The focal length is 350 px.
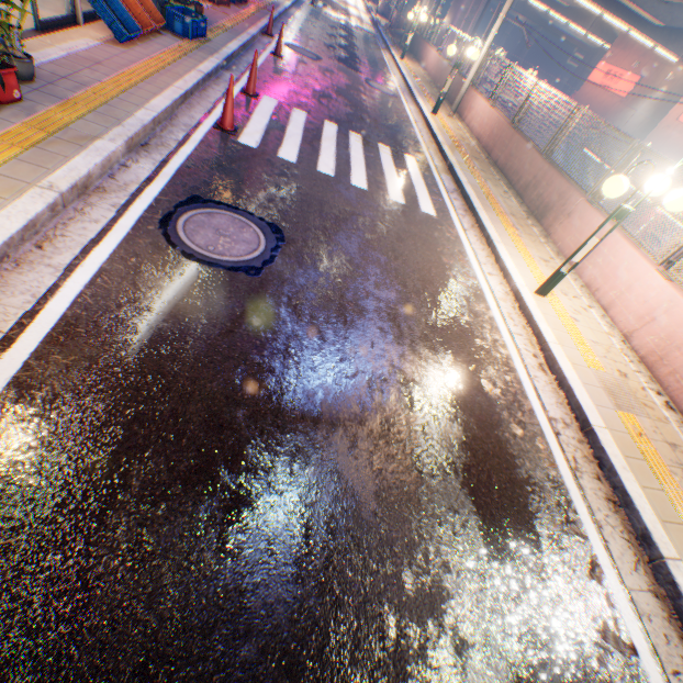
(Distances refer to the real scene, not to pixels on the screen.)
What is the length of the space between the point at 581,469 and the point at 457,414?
1566 millimetres

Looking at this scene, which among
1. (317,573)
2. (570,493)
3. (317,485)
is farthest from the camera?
(570,493)

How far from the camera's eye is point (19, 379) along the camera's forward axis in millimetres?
2502

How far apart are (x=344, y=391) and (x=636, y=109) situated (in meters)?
39.4

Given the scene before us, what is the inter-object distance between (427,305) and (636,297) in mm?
3956

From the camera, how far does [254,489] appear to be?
2581 millimetres

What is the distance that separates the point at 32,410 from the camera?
2406 mm

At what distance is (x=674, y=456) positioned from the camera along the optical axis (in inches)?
173

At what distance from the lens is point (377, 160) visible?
27.1 feet

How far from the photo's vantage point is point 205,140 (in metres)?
5.89

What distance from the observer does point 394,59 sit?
20129mm

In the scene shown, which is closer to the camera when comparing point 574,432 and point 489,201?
point 574,432

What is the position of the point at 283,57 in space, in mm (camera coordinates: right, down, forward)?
(-1875, -9251, 11483)

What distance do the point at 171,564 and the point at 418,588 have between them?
1.70m

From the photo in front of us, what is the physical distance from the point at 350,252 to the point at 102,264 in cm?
310

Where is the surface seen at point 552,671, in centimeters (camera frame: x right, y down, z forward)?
(151, 235, 250)

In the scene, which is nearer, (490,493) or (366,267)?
(490,493)

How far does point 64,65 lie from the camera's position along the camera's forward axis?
537cm

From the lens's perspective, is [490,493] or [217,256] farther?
[217,256]

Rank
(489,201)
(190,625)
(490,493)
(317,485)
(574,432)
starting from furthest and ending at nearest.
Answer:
1. (489,201)
2. (574,432)
3. (490,493)
4. (317,485)
5. (190,625)

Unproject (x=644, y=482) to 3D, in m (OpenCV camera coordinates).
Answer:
(3.32, 1.55, 3.85)

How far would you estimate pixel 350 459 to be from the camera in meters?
3.01

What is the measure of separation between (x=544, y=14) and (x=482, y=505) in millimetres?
70435
